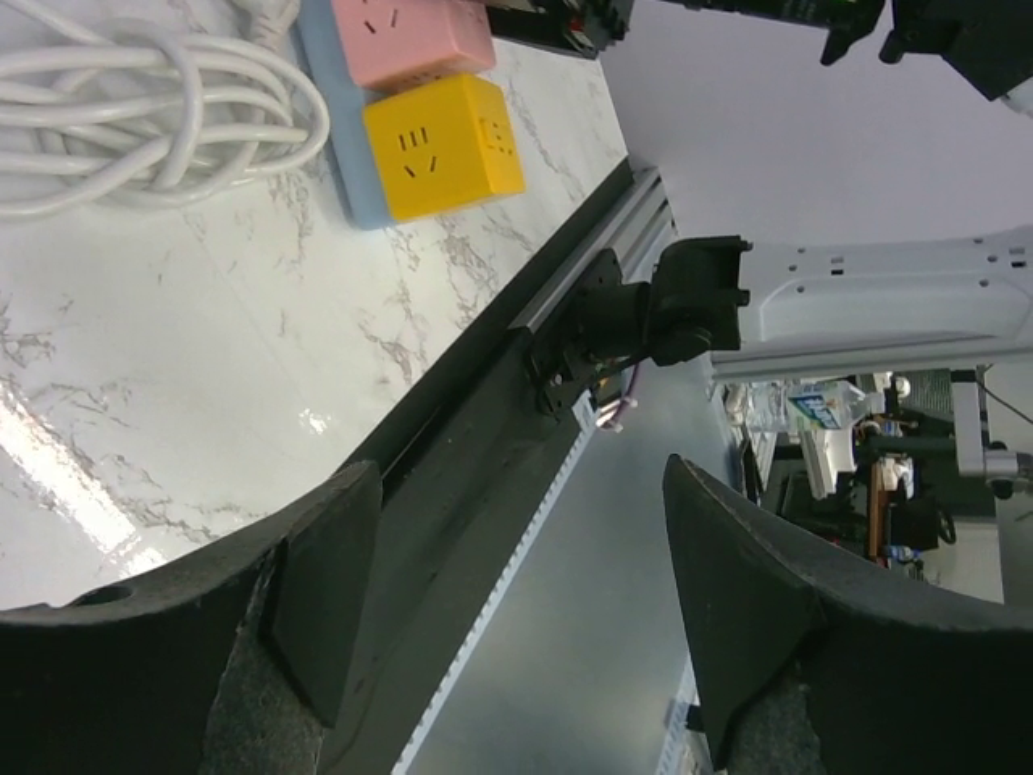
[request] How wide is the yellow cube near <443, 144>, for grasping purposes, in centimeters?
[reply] 7.5cm
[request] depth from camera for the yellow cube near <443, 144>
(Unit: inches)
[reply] 12.5in
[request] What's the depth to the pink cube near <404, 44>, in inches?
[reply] 11.9in
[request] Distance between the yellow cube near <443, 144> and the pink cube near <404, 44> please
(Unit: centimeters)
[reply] 4.9cm
